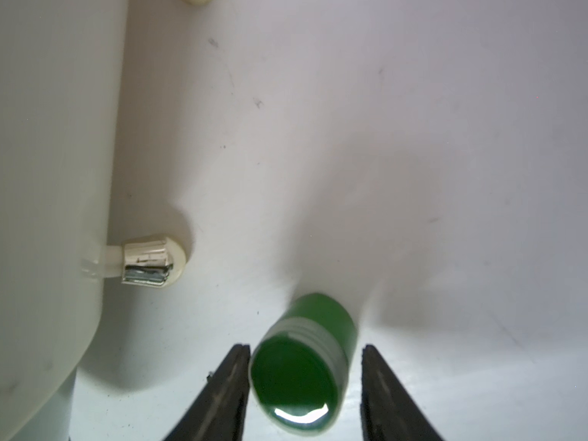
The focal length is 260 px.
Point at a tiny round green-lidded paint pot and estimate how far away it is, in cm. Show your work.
Pixel: (302, 356)
Opposite edges: (257, 346), (347, 374)
Size in pixels = √((347 - 257)² + (374 - 346)²) = 94 px
Physical size ≈ 2.9 cm
Distance = focal length × physical size / size in pixels = 260 × 2.9 / 94 = 8.0 cm
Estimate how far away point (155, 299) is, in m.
0.148
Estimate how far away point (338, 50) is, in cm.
9.7
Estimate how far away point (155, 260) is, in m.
0.119
